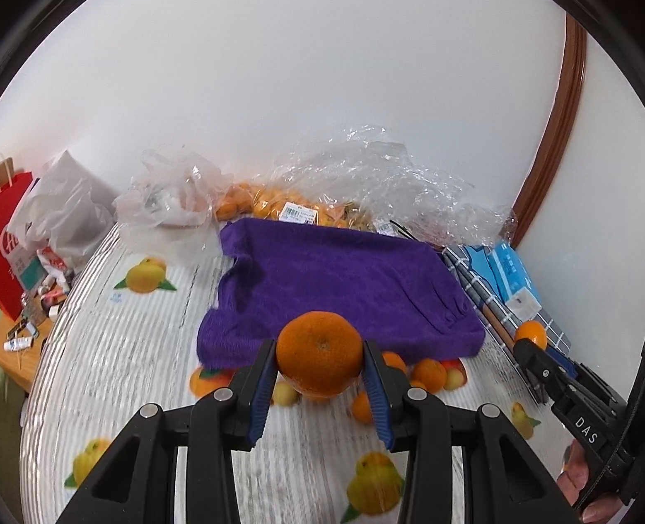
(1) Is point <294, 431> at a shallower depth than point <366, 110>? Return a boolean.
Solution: true
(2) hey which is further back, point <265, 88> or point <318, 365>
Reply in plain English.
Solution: I'd go with point <265, 88>.
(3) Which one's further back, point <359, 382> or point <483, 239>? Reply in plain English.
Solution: Point <483, 239> lies farther out.
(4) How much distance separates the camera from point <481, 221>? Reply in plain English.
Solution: I'd estimate 55.0cm.
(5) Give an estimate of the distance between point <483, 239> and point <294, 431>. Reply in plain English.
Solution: Looks like 58.0cm.
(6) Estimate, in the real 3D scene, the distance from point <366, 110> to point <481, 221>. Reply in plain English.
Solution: About 38.6cm.
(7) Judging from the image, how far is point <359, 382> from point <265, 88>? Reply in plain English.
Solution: 48.1cm
